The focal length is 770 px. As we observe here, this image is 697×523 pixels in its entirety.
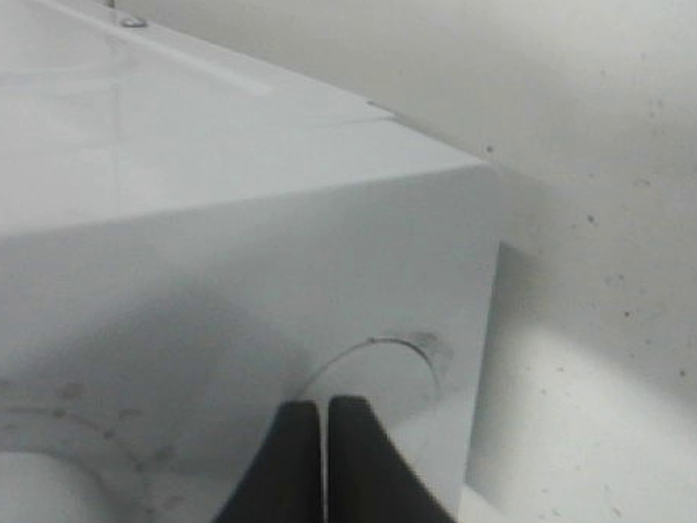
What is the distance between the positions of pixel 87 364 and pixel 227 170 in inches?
1.48

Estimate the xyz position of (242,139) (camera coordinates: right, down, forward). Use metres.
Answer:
(-0.019, -0.022, 0.136)

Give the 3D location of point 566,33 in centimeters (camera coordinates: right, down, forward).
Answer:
(3.9, -4.1, 14.1)

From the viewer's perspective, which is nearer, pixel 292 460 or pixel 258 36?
pixel 292 460

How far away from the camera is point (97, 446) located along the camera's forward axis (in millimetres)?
103

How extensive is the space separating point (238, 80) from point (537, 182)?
79 mm

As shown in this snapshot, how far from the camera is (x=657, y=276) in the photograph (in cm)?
13.3

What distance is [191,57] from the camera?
21.0 centimetres

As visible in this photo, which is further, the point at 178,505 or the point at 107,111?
the point at 107,111

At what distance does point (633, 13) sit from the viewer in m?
0.13

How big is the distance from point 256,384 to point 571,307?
0.214 ft

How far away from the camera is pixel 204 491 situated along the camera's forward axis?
0.384 feet

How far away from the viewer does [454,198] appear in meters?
0.13

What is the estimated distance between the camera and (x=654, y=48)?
12.8cm

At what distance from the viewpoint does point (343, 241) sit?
0.12 m

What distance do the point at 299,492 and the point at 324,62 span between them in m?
0.14

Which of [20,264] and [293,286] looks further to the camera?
[293,286]

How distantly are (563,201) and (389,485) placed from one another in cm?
7.6

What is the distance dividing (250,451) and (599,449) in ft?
0.22

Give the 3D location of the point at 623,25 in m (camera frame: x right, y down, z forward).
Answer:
(0.046, -0.039, 0.132)

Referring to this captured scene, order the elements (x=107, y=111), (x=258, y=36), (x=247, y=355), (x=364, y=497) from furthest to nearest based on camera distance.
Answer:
(x=258, y=36) > (x=107, y=111) > (x=247, y=355) > (x=364, y=497)

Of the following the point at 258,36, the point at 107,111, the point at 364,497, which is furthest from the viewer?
the point at 258,36

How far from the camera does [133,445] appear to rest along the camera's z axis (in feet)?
0.35
